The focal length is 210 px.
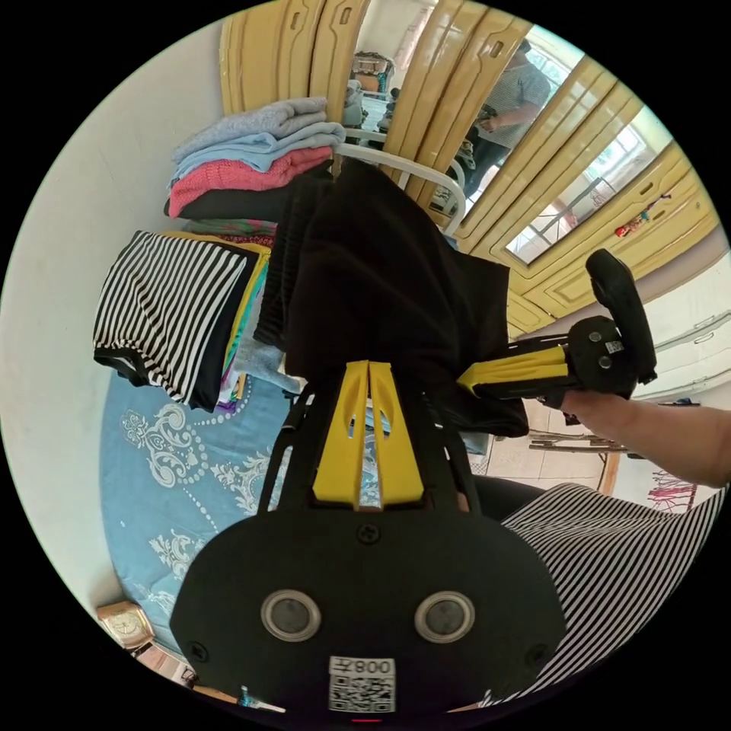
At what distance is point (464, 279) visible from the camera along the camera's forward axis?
28.2cm

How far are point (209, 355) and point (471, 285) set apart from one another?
444mm

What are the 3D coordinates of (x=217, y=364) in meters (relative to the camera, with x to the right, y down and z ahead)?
(-0.266, -0.017, 0.319)

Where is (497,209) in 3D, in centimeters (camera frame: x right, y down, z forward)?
(46.6, -59.7, 55.3)

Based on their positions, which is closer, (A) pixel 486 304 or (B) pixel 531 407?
(A) pixel 486 304

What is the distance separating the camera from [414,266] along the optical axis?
0.196m

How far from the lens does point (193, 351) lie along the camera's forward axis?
277 millimetres

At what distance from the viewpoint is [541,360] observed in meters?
0.195

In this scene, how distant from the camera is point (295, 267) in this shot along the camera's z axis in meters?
0.161

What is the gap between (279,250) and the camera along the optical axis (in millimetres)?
165

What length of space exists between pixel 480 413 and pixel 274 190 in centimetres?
55.2

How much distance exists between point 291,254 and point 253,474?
0.496 m

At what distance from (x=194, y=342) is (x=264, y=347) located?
210 mm

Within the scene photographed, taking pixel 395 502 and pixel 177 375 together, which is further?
pixel 177 375

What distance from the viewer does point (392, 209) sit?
177mm

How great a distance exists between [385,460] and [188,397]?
38.4 cm

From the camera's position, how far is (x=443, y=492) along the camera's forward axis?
61 millimetres

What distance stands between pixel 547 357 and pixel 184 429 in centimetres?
73.6

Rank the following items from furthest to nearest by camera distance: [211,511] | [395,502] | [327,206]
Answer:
1. [211,511]
2. [327,206]
3. [395,502]

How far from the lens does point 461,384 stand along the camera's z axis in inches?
9.39

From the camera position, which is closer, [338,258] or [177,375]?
[338,258]

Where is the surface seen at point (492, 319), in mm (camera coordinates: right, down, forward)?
(190, -84, 293)

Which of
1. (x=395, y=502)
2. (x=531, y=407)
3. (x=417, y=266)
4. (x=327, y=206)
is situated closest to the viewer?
(x=395, y=502)
